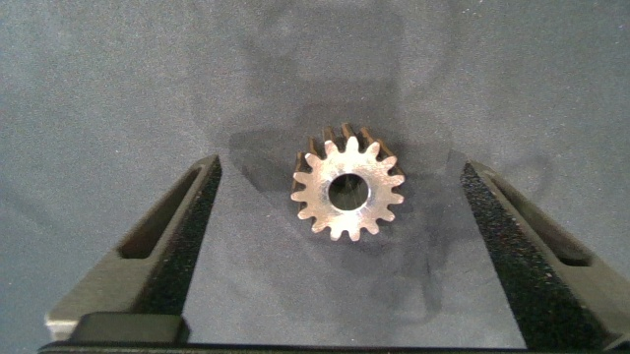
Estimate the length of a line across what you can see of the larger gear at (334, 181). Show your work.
Actual size ≈ 4.0 cm
Opposite edges: (294, 180), (398, 185)
Apparent size = √((398 - 294)² + (185 - 180)²) = 104 px
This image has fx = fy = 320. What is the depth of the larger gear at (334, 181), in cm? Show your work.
Depth = focal length × actual size / apparent size = 320 × 4.0 / 104 = 12.3 cm
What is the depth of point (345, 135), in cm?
13.2
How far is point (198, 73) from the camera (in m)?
0.130
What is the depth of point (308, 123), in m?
0.138
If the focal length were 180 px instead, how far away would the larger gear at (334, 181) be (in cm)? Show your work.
Depth = focal length × actual size / apparent size = 180 × 4.0 / 104 = 6.9 cm
